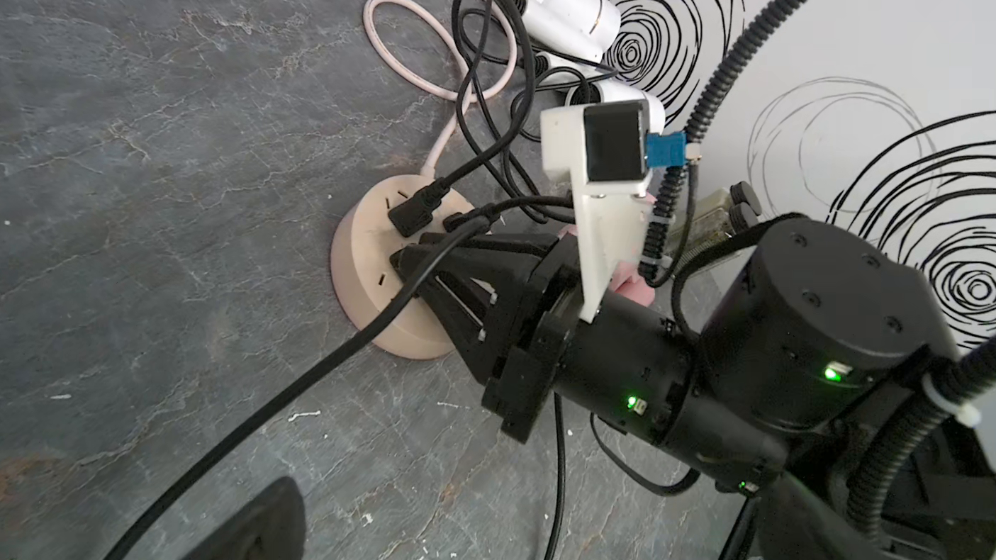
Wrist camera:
Operator: Which direction, right or left, in the image should the blue connector be carried to place it onto the plug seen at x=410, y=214?
Robot: Left.
Operator: Sliding the plug toward the blue connector? Push it right or left, as the camera sees it?
Robot: Right.
